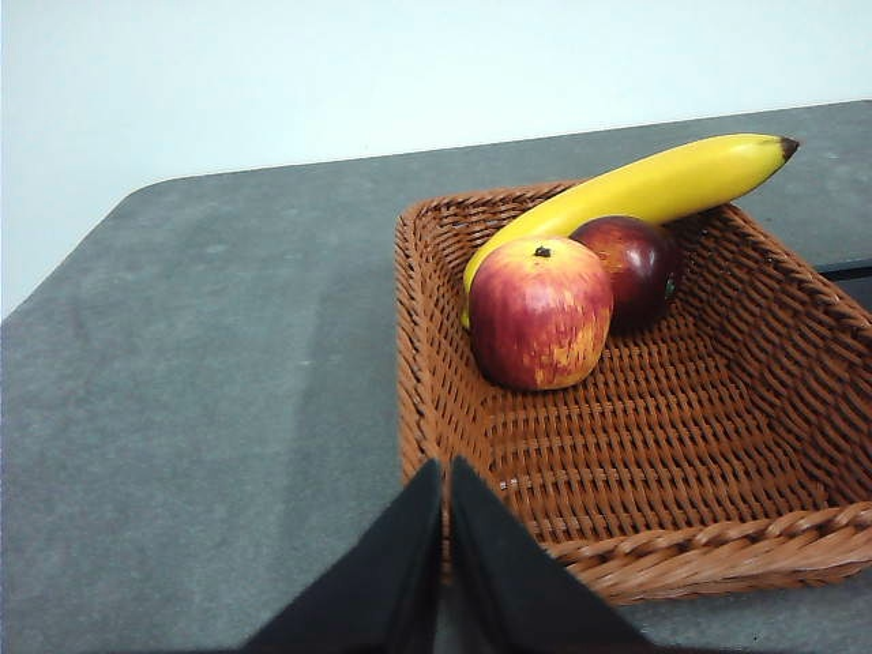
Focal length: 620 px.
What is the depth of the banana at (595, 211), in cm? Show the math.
True size ≈ 18.2 cm
Edge pixels: (471, 256), (794, 141)
Apparent size = √((794 - 471)² + (256 - 141)²) = 343 px
Depth = focal length · true size / apparent size = 620 · 18.2 / 343 = 32.9 cm
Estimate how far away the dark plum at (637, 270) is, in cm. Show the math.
True size ≈ 5.5 cm
Edge pixels: (611, 217), (656, 309)
Apparent size = √((656 - 611)² + (309 - 217)²) = 102 px
Depth = focal length · true size / apparent size = 620 · 5.5 / 102 = 33.4 cm
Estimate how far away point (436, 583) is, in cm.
10.8
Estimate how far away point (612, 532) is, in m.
0.240
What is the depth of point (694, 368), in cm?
31.9
